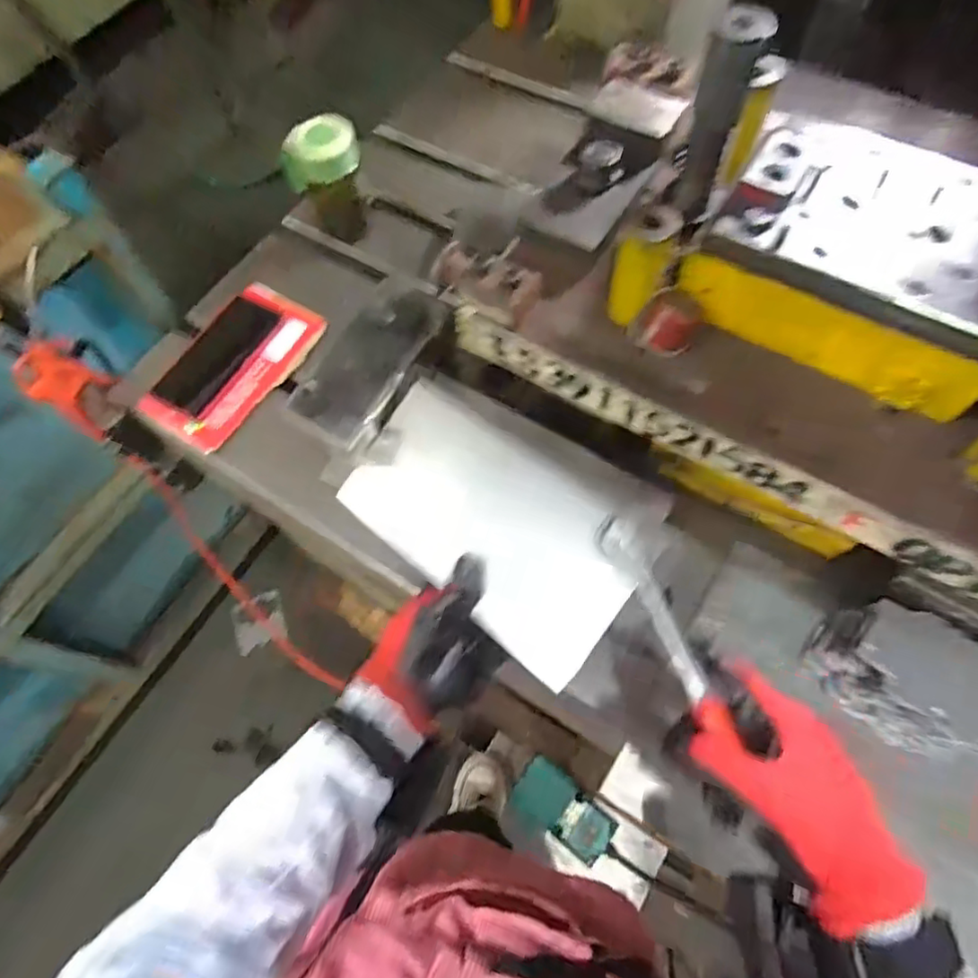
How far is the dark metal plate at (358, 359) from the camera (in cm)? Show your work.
Edges: (427, 292), (319, 438)
Actual span: about 15.8 cm
Span in the image = sqrt((427 - 319)^2 + (438 - 292)^2) = 182 px
Focal length: about 620 px
Depth = focal length * actual span / span in the image = 620 * 15.8 / 182 = 53.8 cm
